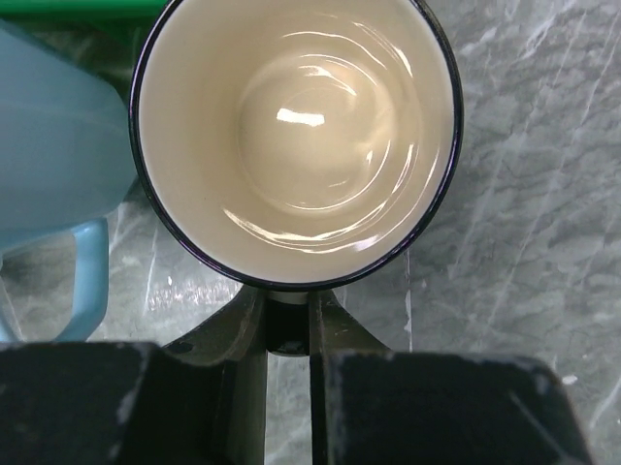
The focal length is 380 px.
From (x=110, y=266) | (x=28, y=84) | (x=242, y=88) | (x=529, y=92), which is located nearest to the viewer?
(x=28, y=84)

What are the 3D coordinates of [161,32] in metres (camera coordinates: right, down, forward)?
(-0.038, -0.053, 0.098)

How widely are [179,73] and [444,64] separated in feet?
0.241

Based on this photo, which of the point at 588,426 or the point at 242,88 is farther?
the point at 588,426

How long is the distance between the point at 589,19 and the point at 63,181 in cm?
22.7

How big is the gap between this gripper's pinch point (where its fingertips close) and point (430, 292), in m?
0.085

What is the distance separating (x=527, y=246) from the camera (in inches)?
7.53

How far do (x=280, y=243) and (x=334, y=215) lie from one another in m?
0.023

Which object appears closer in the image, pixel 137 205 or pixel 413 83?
pixel 413 83

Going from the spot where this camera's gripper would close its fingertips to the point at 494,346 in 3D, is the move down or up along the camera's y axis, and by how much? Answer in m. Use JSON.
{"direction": "down", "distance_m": 0.042}

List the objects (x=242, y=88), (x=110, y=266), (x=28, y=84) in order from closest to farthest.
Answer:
1. (x=28, y=84)
2. (x=242, y=88)
3. (x=110, y=266)

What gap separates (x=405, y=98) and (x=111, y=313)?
184 mm

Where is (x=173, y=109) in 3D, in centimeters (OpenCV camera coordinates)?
(-3.9, -3.6, 10.9)

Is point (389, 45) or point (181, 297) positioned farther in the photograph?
point (181, 297)

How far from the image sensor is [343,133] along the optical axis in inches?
5.32

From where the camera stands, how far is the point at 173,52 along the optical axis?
104 mm

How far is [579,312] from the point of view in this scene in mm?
196

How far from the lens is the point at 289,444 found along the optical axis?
21.6cm

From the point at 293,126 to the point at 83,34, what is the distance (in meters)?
0.125

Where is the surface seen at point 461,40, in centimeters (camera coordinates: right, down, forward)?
(7.1, -9.1, 17.5)

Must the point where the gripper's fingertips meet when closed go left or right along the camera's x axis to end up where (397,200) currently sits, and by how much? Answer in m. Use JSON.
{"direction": "right", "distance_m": 0.033}

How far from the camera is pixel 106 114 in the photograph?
0.453ft

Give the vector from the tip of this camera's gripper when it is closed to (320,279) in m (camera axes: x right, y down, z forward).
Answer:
(0.009, -0.005, -0.043)

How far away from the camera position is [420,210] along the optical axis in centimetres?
10.2

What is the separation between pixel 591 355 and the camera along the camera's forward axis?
0.200 metres

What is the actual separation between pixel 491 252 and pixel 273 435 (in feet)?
0.513

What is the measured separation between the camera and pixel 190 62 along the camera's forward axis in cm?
11.0
